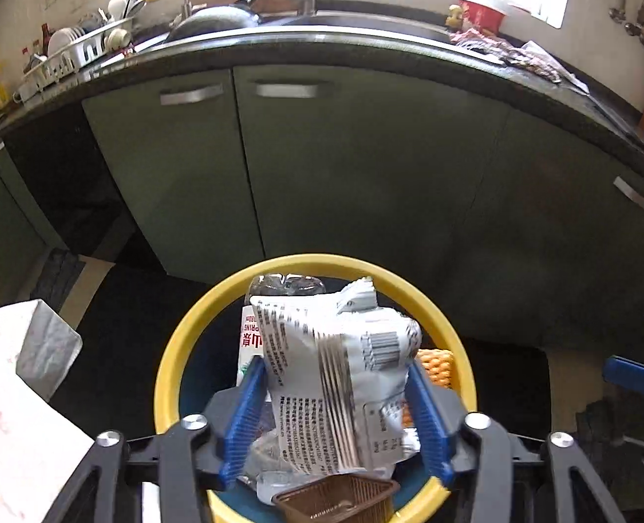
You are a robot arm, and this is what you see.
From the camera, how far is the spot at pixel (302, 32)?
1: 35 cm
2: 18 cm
1: 35 cm
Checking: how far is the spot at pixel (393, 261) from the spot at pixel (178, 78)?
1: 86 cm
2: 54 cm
2: 54 cm
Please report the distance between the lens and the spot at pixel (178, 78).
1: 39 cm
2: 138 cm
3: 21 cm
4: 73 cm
1: 39 cm
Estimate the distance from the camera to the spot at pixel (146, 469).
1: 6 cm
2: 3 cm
1: 6 cm
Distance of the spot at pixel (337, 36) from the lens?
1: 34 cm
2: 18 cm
1: 34 cm
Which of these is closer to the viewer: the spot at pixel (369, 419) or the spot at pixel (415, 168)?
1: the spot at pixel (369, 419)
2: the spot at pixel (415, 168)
1: the spot at pixel (369, 419)
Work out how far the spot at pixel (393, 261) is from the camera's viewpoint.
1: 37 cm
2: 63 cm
2: 63 cm
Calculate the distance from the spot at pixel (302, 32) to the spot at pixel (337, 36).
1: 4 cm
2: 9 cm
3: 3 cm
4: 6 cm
4: 6 cm
